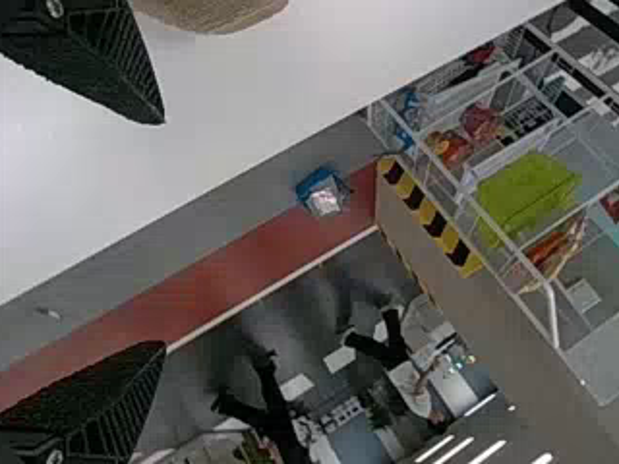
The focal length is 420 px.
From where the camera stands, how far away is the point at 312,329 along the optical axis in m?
4.563

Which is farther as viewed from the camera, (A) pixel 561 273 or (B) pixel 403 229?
(B) pixel 403 229

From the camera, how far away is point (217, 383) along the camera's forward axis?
4.254 meters

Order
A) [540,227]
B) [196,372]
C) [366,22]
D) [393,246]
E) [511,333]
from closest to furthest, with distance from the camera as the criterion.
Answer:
[366,22] < [540,227] < [511,333] < [393,246] < [196,372]

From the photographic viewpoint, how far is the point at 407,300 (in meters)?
6.189

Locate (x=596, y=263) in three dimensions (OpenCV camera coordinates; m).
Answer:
(1.390, 0.155, 1.944)

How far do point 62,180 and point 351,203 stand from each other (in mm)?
2282

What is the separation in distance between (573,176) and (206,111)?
143.7cm

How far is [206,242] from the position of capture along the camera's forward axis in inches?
81.97

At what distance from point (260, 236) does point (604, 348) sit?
1638mm

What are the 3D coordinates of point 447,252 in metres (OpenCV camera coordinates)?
(0.696, 0.102, 2.077)

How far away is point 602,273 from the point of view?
1919 millimetres

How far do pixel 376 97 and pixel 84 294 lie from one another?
71.94 inches

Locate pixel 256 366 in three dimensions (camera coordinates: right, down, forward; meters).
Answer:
(-0.541, 1.381, 4.351)

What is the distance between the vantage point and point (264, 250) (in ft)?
8.114

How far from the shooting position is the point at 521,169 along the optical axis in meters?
1.457

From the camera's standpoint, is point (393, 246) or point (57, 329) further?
point (393, 246)

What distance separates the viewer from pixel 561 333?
5.989ft

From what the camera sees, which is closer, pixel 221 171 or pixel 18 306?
pixel 221 171

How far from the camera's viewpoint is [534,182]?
4.636 feet

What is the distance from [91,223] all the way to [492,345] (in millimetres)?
2252

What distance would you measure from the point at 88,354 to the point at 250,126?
7.874 feet

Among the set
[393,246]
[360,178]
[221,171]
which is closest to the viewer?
[221,171]
